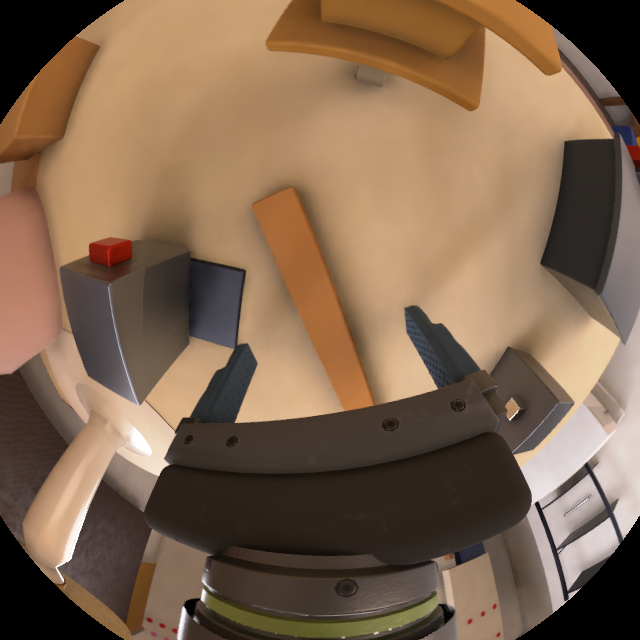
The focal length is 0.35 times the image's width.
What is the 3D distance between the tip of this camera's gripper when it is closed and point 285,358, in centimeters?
5.0

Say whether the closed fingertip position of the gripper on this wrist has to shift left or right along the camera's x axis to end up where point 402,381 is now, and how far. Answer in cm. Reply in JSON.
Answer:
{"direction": "right", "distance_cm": 7.3}

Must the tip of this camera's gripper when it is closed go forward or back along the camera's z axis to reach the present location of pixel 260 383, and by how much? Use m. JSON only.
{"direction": "forward", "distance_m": 0.045}

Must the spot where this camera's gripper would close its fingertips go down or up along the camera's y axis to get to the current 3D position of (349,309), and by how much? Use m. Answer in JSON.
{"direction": "up", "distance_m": 0.020}

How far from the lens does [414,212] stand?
0.429 ft

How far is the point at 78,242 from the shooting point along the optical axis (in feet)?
0.436

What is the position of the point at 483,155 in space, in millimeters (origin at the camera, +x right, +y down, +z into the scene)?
(122, -122, 104)

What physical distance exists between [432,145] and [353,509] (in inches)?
7.39

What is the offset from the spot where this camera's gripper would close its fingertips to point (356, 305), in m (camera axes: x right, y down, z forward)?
(0.023, -0.023, 0.009)

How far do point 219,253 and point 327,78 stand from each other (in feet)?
0.487

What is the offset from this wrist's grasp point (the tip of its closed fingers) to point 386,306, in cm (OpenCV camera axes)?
(4.5, -2.2, 0.8)

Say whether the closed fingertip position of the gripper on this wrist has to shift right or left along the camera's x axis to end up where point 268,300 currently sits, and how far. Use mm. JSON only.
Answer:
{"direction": "left", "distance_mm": 42}

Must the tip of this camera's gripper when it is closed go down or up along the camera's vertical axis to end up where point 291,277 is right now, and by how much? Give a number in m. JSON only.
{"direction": "up", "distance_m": 0.039}

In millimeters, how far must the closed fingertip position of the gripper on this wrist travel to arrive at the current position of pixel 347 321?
24

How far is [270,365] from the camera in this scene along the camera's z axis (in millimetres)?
189

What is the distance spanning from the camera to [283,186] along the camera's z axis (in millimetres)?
126

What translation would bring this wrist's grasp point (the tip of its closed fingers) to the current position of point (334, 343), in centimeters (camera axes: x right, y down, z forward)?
(0.6, 0.4, 0.5)

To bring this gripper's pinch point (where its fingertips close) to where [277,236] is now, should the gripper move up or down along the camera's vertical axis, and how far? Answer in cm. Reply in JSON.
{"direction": "up", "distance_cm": 6.2}

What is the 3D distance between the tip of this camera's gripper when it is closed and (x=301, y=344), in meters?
0.032

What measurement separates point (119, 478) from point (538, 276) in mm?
1572
